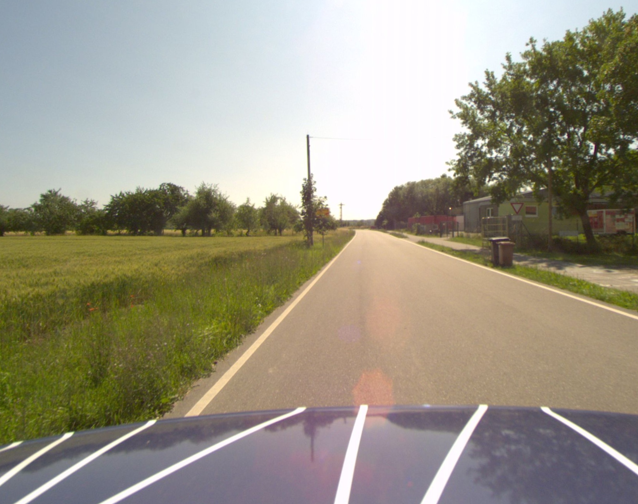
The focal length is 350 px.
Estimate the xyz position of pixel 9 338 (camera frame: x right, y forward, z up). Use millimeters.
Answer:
(-3529, 4699, -978)

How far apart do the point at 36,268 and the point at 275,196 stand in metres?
54.7

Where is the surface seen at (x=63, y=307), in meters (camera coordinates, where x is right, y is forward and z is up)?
(-3.85, 6.06, -0.82)

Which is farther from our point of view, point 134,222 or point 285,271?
point 134,222

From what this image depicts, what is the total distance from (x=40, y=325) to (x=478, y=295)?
26.0ft

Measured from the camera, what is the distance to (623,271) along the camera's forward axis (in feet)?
34.6

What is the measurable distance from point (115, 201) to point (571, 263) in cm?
6406

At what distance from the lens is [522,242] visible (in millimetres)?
20389

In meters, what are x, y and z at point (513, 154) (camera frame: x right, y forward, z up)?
(14.22, 23.58, 7.04)

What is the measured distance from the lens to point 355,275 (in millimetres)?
12198

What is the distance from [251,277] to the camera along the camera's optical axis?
784cm

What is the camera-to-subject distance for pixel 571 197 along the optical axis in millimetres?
17734

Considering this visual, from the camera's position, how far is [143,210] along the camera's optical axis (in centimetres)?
5850

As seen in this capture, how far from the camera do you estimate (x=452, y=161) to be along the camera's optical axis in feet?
73.9

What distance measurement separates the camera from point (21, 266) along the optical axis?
13877 millimetres

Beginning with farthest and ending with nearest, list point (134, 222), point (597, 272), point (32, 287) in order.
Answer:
point (134, 222), point (597, 272), point (32, 287)

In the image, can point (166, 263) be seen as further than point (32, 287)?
Yes

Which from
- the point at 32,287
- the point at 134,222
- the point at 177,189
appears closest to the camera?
the point at 32,287

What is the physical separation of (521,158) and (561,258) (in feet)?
27.6

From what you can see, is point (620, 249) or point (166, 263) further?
point (620, 249)

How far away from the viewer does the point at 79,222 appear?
230 feet

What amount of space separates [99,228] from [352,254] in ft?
186

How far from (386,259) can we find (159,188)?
64.4 m
